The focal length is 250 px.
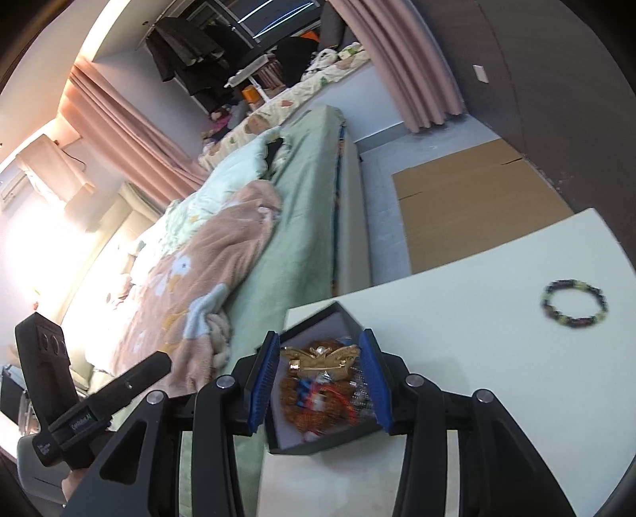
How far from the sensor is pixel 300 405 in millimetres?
215

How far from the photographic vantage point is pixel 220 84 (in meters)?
1.558

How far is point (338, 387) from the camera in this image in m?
0.203

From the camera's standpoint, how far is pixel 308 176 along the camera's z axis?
2.115 ft

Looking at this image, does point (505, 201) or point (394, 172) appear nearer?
point (505, 201)

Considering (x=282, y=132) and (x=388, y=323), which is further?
(x=282, y=132)

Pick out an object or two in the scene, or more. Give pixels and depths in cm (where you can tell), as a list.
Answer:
- table (477,358): 17.2 cm
- gold winged brooch (318,354)
- dark beaded bracelet (574,304)
- box (318,444): 16.1 cm

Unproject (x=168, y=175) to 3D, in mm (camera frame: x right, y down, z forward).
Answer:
(-1278, -822, 1686)

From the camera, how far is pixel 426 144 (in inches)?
47.63

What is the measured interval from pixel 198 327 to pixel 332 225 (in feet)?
1.371

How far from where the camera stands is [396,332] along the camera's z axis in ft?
0.775

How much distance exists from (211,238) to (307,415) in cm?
44.8

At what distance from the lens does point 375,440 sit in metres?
0.179

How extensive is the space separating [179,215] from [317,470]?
1.224 m

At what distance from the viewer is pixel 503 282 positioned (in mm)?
191

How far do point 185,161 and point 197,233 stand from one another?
5.187 ft

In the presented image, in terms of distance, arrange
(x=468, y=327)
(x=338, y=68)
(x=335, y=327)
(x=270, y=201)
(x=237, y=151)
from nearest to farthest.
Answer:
(x=468, y=327) → (x=335, y=327) → (x=270, y=201) → (x=237, y=151) → (x=338, y=68)

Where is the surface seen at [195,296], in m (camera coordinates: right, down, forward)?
(-0.227, 0.044, 0.412)
